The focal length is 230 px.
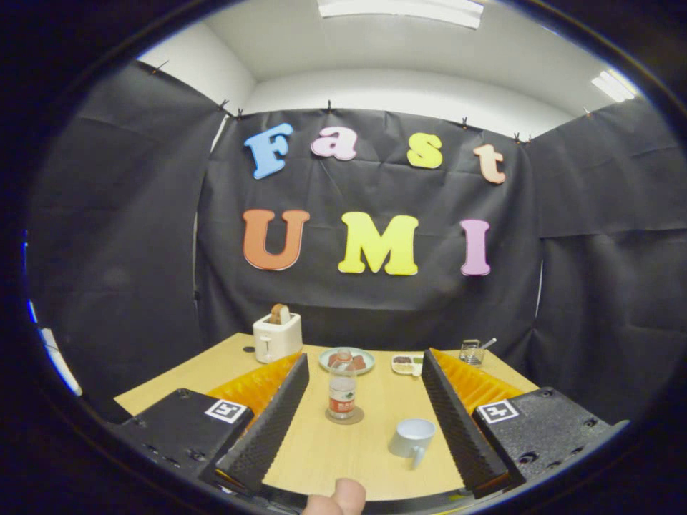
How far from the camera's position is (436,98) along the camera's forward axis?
1102 millimetres

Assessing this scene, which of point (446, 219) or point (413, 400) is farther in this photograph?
point (446, 219)

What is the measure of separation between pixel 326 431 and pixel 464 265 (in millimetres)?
946

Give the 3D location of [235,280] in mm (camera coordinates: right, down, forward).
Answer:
(-509, 115, 1013)

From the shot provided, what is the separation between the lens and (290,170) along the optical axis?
3.518ft

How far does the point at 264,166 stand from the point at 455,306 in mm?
1225

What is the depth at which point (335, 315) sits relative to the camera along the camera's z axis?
0.97m

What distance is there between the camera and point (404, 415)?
0.42 m

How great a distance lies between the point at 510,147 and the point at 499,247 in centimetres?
78.1

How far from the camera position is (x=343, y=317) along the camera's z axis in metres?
0.97

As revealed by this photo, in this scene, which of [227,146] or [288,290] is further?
[227,146]

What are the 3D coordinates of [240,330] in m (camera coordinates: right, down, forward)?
(-0.507, 0.392, 1.006)

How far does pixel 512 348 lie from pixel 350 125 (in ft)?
5.38

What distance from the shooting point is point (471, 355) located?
26.76 inches

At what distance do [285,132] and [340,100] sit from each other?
1.428 feet

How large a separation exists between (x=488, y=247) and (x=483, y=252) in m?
0.05

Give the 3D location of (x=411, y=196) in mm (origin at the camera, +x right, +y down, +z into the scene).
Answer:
(315, -334, 1038)

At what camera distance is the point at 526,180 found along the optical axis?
0.99 meters

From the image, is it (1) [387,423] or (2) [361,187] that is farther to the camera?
(2) [361,187]

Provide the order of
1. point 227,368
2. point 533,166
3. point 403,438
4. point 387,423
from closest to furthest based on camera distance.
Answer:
point 403,438 < point 387,423 < point 227,368 < point 533,166

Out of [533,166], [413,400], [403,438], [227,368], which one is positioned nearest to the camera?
[403,438]

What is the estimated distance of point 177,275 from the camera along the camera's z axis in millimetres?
893

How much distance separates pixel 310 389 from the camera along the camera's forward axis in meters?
0.55
